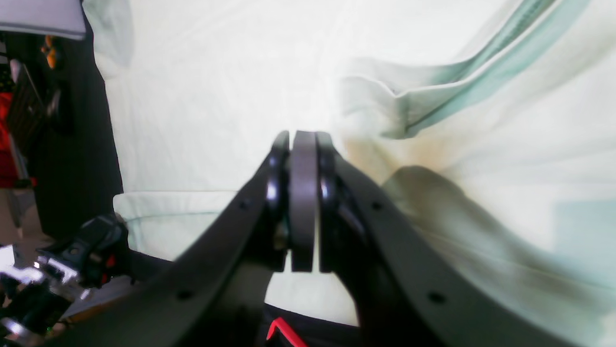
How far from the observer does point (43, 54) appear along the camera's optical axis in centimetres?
68.5

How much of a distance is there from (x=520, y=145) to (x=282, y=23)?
0.579 feet

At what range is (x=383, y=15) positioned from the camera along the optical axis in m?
0.189

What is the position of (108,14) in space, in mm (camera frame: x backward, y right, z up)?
(-440, -270, 214)

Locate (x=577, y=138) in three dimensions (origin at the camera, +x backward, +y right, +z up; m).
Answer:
(-0.138, 0.117, 0.015)

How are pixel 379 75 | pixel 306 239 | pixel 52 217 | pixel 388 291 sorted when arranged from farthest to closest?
pixel 52 217, pixel 379 75, pixel 306 239, pixel 388 291

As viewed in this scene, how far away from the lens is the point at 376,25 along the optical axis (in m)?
0.193

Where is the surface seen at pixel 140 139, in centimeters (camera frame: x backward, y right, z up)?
(-43.6, -22.6, 4.5)

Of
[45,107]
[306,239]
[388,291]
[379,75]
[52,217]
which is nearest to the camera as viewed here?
[388,291]

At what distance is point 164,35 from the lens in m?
0.355

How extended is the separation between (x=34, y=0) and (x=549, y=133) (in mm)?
639

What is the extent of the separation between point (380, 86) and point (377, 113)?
1.6 cm

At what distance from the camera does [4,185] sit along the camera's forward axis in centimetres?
141.8

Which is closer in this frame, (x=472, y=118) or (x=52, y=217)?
(x=472, y=118)

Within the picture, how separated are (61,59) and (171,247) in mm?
469

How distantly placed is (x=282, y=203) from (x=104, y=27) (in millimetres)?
503

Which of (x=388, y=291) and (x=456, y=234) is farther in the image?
(x=456, y=234)

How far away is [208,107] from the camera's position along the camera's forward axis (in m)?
0.319

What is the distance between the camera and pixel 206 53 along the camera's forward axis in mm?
307

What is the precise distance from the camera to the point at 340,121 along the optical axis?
219 mm

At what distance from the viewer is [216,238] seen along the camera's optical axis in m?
0.073

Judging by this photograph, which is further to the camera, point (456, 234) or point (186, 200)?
point (186, 200)
